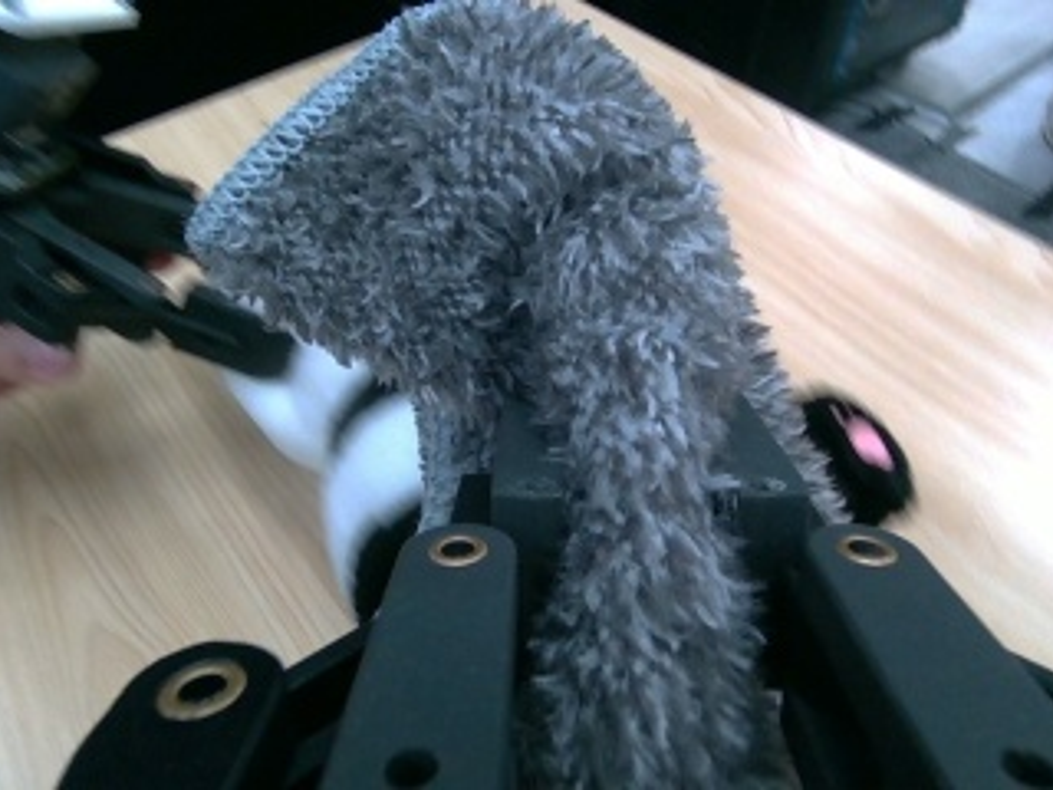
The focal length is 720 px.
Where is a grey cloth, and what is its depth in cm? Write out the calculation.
Position in the image: (524, 261)
Edge pixels: (352, 63), (756, 657)
Span in pixels = sqrt((756 - 352)^2 + (657 - 63)^2) = 718 px
Real span ≈ 9.3 cm
Distance from the camera = focal length * real span / span in pixels = 720 * 9.3 / 718 = 9.3 cm
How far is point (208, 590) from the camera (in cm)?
27.4
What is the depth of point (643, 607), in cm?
7.2
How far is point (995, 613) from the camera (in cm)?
26.4
